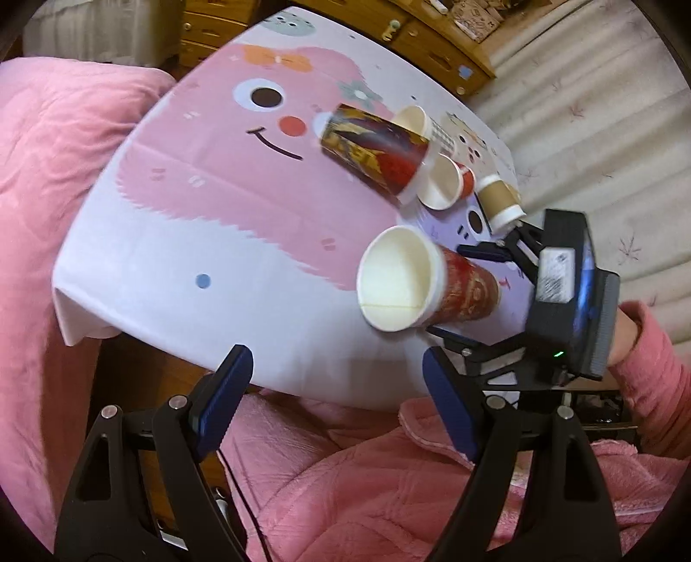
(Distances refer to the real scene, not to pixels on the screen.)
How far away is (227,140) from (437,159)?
0.26 meters

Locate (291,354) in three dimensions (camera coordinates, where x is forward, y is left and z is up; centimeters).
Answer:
(24.5, 4.6, -7.8)

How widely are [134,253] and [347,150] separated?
241mm

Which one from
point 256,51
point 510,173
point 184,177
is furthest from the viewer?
point 510,173

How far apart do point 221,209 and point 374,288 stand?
17.7 centimetres

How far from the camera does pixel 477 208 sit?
1.410 feet

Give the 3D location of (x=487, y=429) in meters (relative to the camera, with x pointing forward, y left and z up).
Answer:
(0.064, -0.047, -0.049)

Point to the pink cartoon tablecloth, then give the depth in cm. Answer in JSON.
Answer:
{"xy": [194, 207], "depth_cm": 23.0}

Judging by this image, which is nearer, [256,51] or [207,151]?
[207,151]

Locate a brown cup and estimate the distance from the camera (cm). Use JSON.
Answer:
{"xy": [501, 202], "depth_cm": 37.6}

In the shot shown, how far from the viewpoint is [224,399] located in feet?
0.27

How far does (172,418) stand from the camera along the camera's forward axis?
63 millimetres

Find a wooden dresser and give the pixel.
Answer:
(432, 38)

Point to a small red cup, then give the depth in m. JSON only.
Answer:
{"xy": [448, 181], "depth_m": 0.311}

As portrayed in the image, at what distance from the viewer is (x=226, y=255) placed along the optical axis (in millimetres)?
236

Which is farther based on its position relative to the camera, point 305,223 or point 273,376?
point 305,223

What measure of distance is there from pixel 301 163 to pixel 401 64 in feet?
1.46

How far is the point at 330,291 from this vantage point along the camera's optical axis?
0.902 feet

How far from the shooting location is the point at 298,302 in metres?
0.26

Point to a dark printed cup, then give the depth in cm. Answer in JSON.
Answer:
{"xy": [375, 151], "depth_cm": 25.5}

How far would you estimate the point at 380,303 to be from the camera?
0.877ft

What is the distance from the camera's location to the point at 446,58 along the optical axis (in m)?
0.68
